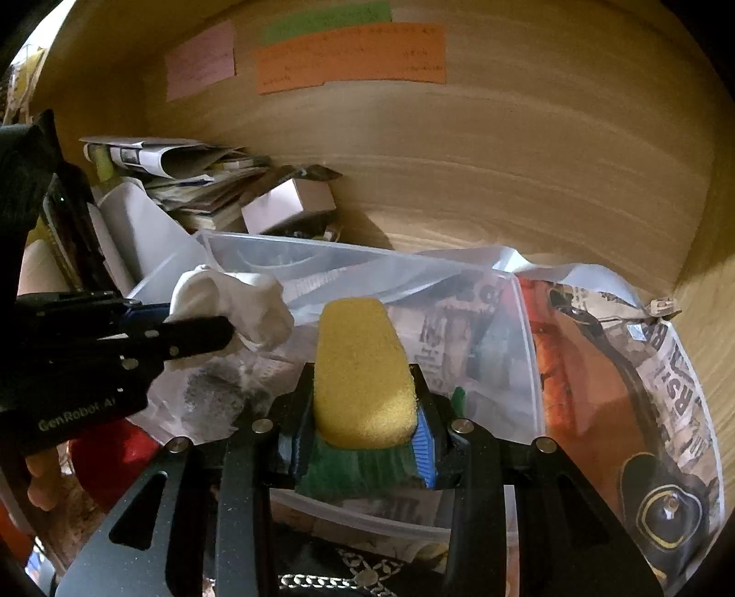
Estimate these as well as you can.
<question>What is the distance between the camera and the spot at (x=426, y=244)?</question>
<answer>30 cm</answer>
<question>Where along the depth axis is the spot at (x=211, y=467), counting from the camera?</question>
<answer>6 cm</answer>
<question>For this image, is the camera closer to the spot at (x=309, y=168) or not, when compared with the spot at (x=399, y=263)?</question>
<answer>nope</answer>
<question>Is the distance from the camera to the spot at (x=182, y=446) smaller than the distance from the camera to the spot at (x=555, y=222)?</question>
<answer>yep</answer>
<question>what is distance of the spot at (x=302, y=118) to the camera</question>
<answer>25 cm</answer>
